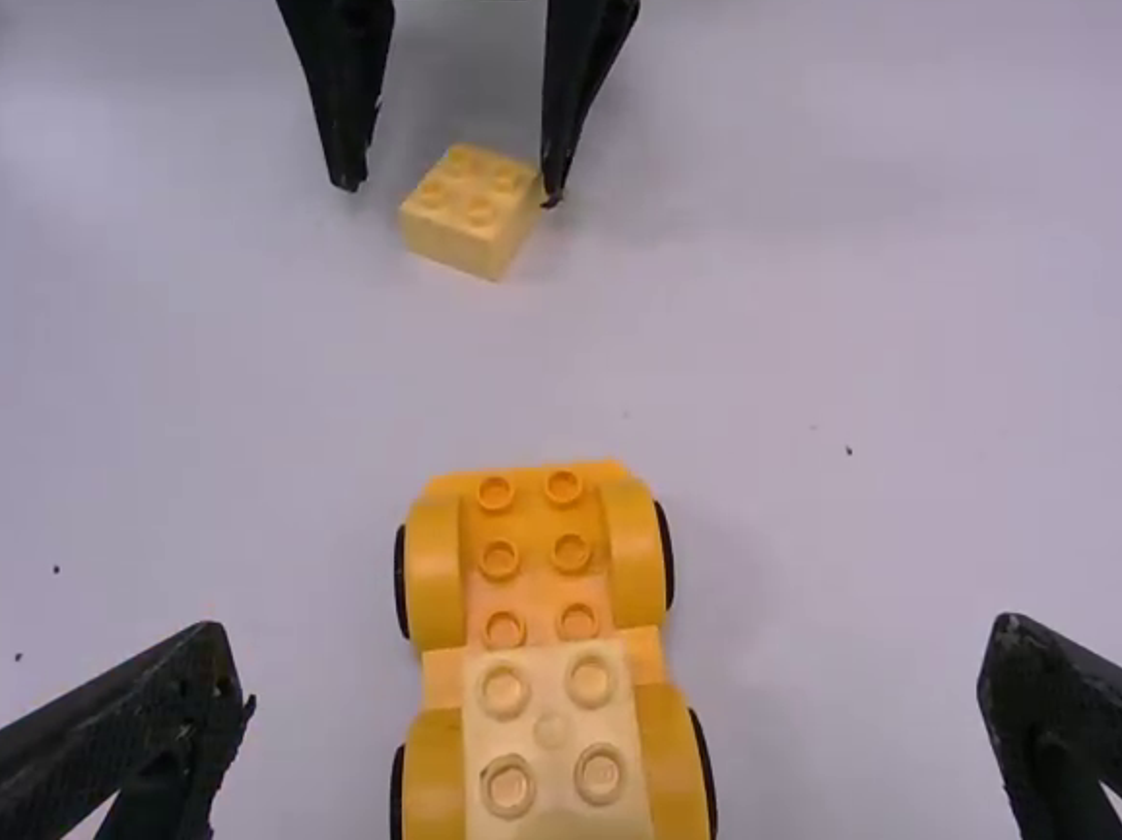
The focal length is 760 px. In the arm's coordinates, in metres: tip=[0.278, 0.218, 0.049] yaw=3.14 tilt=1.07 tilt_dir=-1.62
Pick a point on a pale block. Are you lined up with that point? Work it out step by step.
Pale block: at (548, 743)
Where the gripper would land, going straight down: (592, 736)
Gap right in the image ~ -0.007 m
Gap up in the image ~ -0.001 m
Image right, in the arm's axes = (cos(yaw), sin(yaw)) = (cos(3.14), sin(3.14)) = (-1.000, 0.002)
Image up, in the arm's axes = (-sin(yaw), cos(yaw)) = (-0.002, -1.000)
Move = gap right * image right + gap up * image up = -0.007 * (-1.000, 0.002) + (-0.001) * (-0.002, -1.000) = (0.007, 0.001) m
New position = tip + move = (0.278, 0.218) + (0.007, 0.001) = (0.285, 0.219) m
Length of the move = sqrt(0.007**2 + 0.001**2) = 0.007 m
Lined up (within 0.02 m)? 0.007 < 0.02, so yes
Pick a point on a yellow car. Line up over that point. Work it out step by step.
Yellow car: at (536, 581)
Where the gripper would land, going straight down: (592, 736)
Gap right in the image ~ -0.011 m
Gap up in the image ~ 0.035 m
Image right, in the arm's axes = (cos(yaw), sin(yaw)) = (cos(3.14), sin(3.14)) = (-1.000, 0.002)
Image up, in the arm's axes = (-sin(yaw), cos(yaw)) = (-0.002, -1.000)
Move = gap right * image right + gap up * image up = -0.011 * (-1.000, 0.002) + 0.035 * (-0.002, -1.000) = (0.011, -0.035) m
New position = tip + move = (0.278, 0.218) + (0.011, -0.035) = (0.289, 0.183) m
Length of the move = sqrt(0.011**2 + (-0.035)**2) = 0.037 m
Lined up before the move (within 0.02 m)? 0.037 >= 0.02, so no
